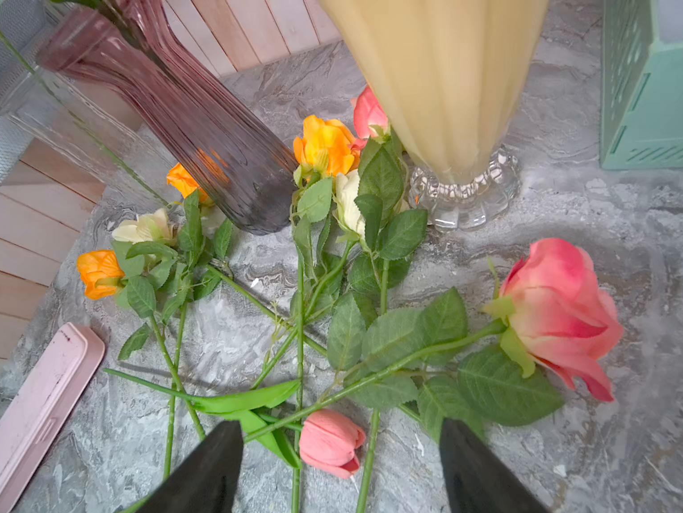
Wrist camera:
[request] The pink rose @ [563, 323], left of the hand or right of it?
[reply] Right, that's it.
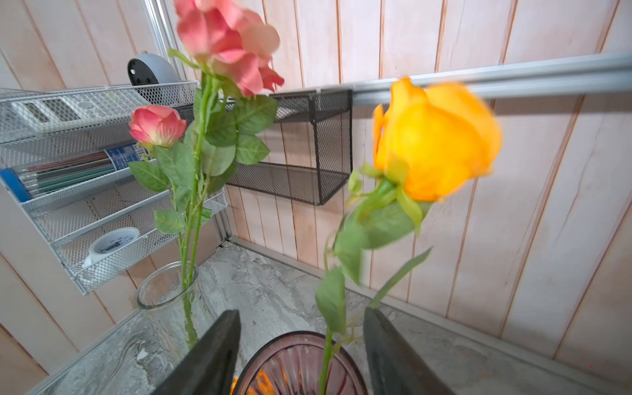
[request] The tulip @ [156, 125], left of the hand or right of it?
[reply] Left, that's it.
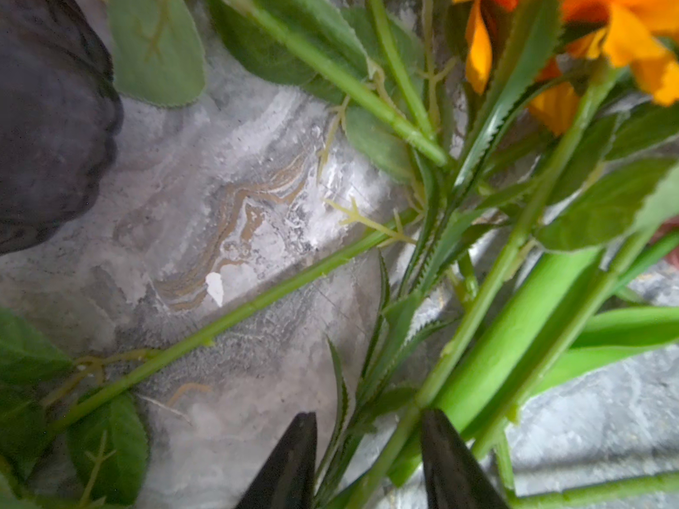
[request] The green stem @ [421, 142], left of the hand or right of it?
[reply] Right, that's it.
